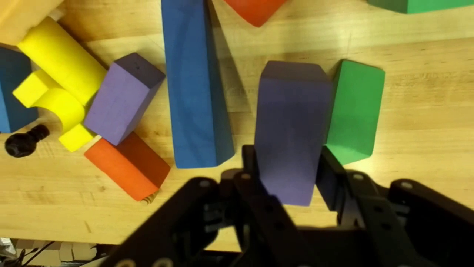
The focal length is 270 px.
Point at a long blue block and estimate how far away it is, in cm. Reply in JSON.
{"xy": [191, 93], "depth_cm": 21.8}
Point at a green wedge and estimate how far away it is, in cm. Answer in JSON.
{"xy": [356, 111], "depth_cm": 21.2}
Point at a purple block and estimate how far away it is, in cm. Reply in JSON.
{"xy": [293, 122], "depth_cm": 14.2}
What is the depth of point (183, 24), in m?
0.215
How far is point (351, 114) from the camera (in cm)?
21.1
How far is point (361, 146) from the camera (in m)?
0.207
